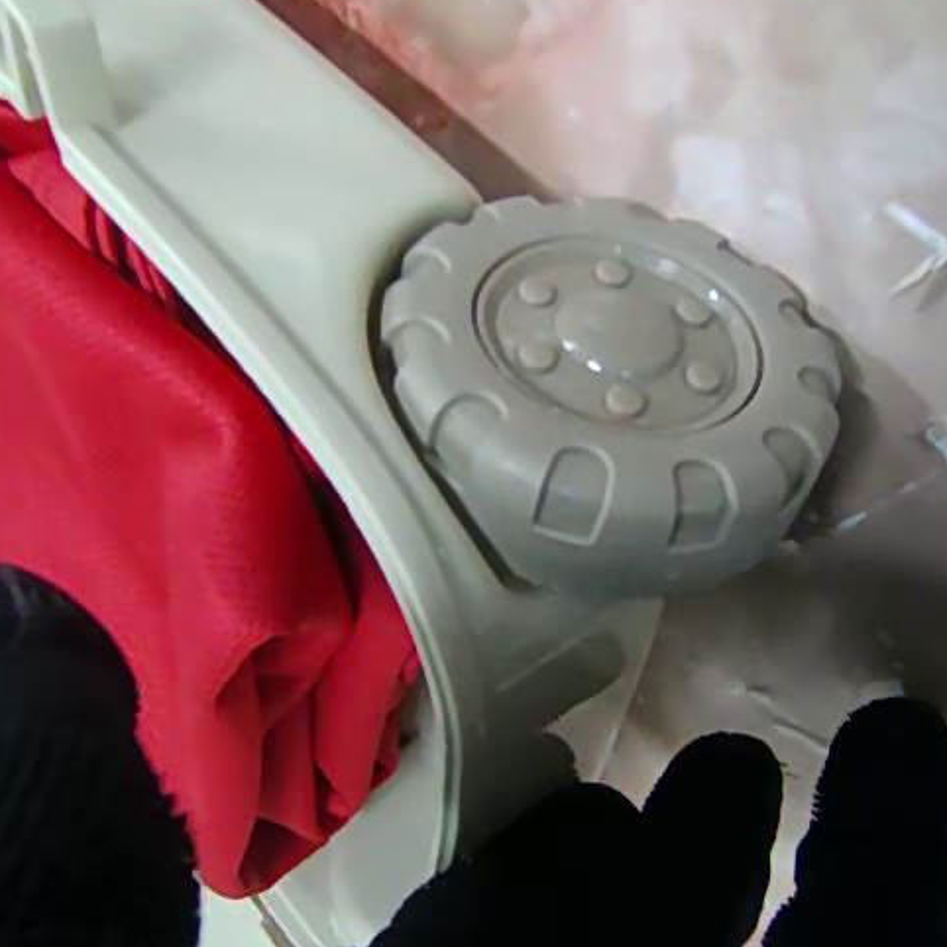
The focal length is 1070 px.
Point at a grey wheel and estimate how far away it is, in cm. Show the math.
Position in the image: (612, 360)
Edges: (392, 394), (836, 403)
Span in the image = √((836 - 392)² + (403 - 394)²) = 444 px
True span ≈ 5.1 cm
Depth = focal length · true span / span in the image = 1070 · 5.1 / 444 = 12.3 cm
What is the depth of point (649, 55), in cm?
14.1
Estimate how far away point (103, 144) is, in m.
0.128
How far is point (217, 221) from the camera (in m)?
0.125
